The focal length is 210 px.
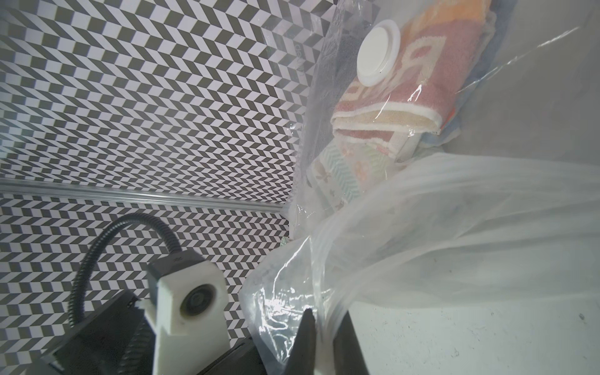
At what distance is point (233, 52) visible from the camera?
401 mm

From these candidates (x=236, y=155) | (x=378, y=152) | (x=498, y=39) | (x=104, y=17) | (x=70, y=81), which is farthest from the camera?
(x=236, y=155)

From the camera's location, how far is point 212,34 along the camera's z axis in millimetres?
373

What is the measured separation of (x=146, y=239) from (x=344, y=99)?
0.759 meters

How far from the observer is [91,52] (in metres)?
0.376

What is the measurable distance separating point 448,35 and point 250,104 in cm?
42.1

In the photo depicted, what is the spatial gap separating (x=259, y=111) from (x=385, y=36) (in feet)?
1.236

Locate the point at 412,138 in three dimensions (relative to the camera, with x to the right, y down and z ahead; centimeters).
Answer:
(10.2, -4.3, 19.1)

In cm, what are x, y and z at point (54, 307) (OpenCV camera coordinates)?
(-66.6, 29.7, 56.5)

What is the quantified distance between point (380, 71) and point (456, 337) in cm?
25.2

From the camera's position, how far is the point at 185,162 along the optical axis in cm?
64.5

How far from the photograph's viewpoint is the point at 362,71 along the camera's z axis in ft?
0.705

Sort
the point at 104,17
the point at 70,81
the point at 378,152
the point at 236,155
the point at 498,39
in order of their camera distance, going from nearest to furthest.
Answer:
the point at 498,39 < the point at 378,152 < the point at 104,17 < the point at 70,81 < the point at 236,155

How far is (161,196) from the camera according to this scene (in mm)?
758

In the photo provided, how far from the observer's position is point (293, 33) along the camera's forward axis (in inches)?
14.66

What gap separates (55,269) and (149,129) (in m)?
0.469

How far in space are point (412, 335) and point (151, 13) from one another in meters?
0.581

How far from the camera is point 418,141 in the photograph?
0.194 meters

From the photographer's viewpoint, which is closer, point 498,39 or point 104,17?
point 498,39

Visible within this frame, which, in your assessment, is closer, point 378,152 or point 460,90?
point 460,90

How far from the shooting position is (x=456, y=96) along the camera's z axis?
179 millimetres

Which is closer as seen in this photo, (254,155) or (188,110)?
(188,110)

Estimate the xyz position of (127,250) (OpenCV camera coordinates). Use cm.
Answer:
(-55.3, 18.0, 66.8)
